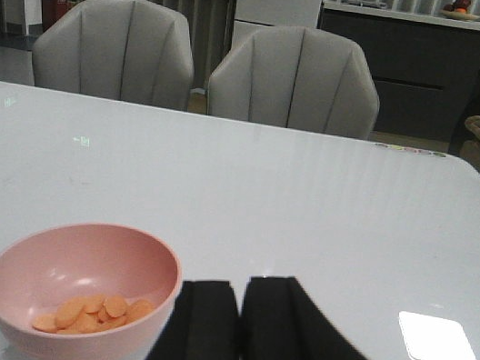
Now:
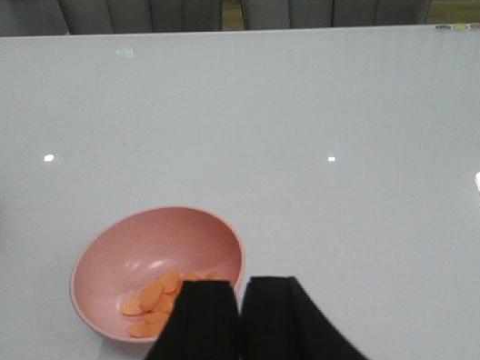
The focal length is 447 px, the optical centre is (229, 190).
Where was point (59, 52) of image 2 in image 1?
[22, 97]
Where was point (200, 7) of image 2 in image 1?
[166, 97]
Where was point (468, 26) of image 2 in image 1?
[402, 148]
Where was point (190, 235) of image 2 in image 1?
[127, 258]
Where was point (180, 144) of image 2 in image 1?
[129, 188]
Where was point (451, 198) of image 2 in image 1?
[383, 273]
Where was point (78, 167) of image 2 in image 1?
[16, 190]
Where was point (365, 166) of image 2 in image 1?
[307, 235]
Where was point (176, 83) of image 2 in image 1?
[135, 141]
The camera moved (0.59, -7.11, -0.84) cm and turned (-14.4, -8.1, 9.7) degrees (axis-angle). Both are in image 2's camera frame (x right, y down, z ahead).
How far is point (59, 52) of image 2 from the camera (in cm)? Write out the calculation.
Match in image 1: (22, 97)
Lens distortion: small
Corrected for the turn = (22, 97) rotated by (14.4, 8.1, -9.7) degrees = (60, 14)
Shift in y = 14 - 52 = -38 px
Pixels from centre = 14 - 190 = -176 px
Depth = (focal length * move down - pixels from centre * move ahead) / shift = (447 * (-7.11) - (-176) * (-0.84)) / (-38) = (-3178.17 - 147.84) / (-38) = -3326.01 / (-38) = 87.5 cm
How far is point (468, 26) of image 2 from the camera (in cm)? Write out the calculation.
Match in image 1: (402, 148)
Lens distortion: small
Corrected for the turn = (402, 148) rotated by (14.4, 8.1, -9.7) degrees = (473, -17)
Shift in y = -17 - 26 = -43 px
Pixels from centre = -17 - 190 = -207 px
Depth = (focal length * move down - pixels from centre * move ahead) / shift = (447 * (-7.11) - (-207) * (-0.84)) / (-43) = (-3178.17 - 173.88) / (-43) = -3352.05 / (-43) = 78.0 cm
